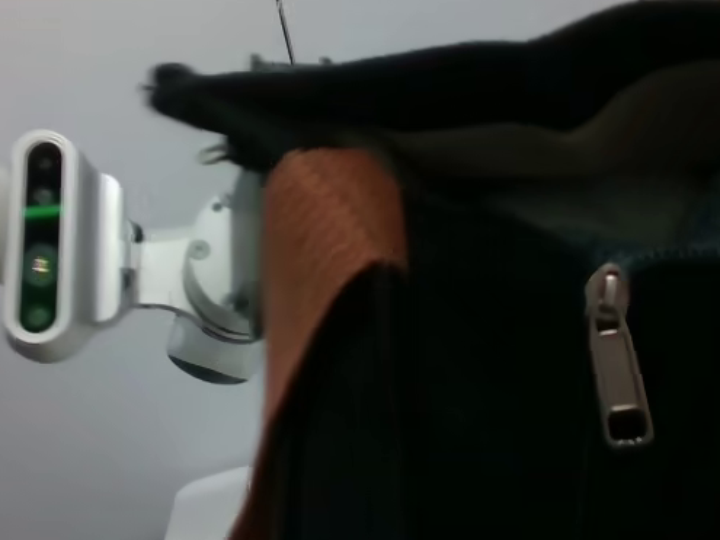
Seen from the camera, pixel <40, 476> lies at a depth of 77.5cm.
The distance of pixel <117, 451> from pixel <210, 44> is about 36.3cm.
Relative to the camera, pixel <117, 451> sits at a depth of 78.2cm.
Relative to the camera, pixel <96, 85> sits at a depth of 71.8cm.
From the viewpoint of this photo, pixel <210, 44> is 73.0cm away.
